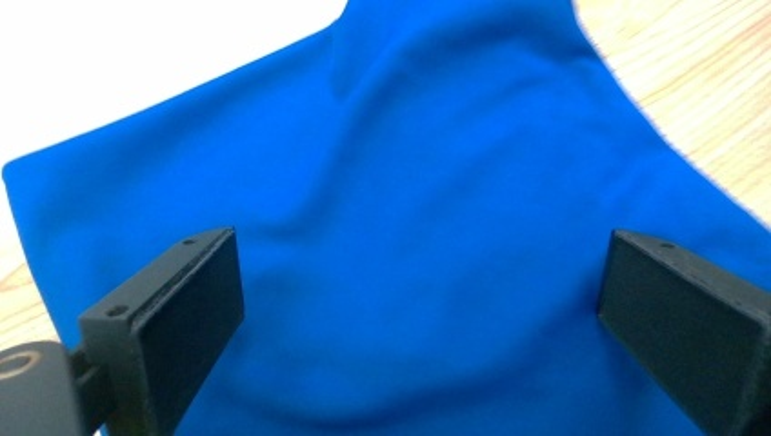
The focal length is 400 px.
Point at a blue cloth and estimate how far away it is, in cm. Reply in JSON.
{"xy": [435, 209], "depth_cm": 11.4}
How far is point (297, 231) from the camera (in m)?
0.118
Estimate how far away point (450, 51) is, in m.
0.134
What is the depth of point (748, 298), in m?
0.061
